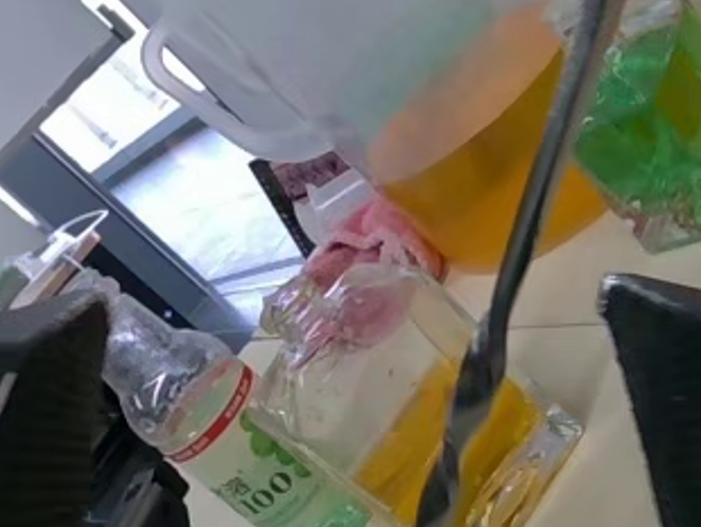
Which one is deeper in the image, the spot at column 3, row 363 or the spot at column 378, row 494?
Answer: spot at column 378, row 494
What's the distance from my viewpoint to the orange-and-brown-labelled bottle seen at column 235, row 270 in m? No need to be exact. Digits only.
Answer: can't see any orange-and-brown-labelled bottle
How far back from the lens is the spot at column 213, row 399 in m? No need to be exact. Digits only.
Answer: 0.44
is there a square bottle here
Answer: yes
